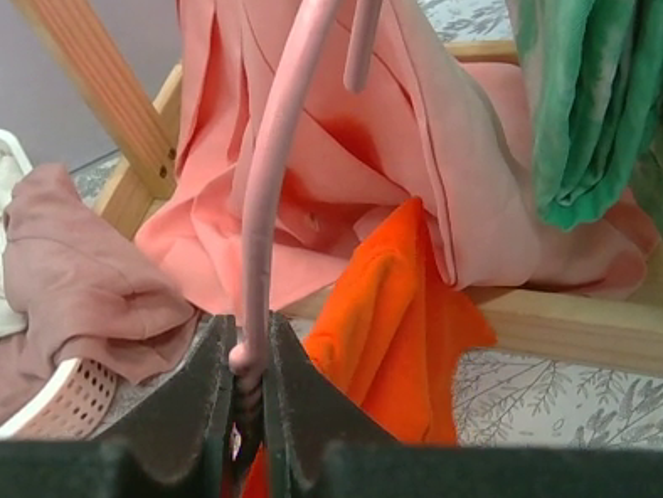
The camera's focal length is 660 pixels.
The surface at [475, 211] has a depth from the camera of 30 centimetres.
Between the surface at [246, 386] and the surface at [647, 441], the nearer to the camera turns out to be the surface at [246, 386].
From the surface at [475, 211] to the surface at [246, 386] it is 21 centimetres.
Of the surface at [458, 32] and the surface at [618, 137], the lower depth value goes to the surface at [618, 137].
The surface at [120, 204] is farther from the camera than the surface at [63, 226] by 9 centimetres.
